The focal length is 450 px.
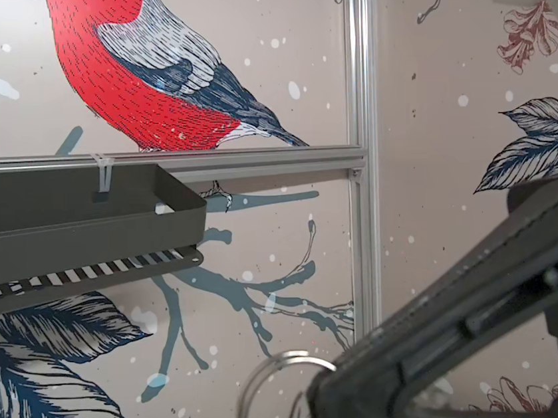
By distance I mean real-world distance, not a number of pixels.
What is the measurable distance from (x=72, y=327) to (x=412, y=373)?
0.538 metres

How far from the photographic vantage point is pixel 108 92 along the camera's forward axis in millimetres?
558

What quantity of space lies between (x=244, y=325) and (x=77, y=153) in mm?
327

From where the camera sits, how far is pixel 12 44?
0.497 metres

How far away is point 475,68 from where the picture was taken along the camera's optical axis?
2.100ft

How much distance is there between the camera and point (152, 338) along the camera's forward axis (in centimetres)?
60.1

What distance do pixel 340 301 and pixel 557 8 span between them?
2.477ft

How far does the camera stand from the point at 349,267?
83.9cm

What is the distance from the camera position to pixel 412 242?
2.504 feet

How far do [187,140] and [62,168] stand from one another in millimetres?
188

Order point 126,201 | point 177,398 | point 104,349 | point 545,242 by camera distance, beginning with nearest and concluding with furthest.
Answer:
point 545,242 < point 126,201 < point 104,349 < point 177,398

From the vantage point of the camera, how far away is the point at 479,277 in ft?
0.263

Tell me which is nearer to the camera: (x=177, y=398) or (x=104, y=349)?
(x=104, y=349)

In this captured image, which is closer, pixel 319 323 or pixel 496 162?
pixel 496 162

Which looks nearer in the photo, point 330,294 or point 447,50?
point 447,50

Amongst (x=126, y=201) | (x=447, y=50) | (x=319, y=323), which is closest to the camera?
(x=126, y=201)

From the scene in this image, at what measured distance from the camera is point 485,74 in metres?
0.629

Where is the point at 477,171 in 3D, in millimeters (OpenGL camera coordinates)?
(301, 52, -654)

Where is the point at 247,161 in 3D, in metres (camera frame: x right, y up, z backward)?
(-0.039, 0.060, -0.621)

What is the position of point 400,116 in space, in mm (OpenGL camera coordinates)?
(209, 145, -753)

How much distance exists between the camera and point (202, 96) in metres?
0.635

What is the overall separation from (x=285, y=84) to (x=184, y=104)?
0.591ft

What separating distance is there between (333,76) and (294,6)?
124 millimetres
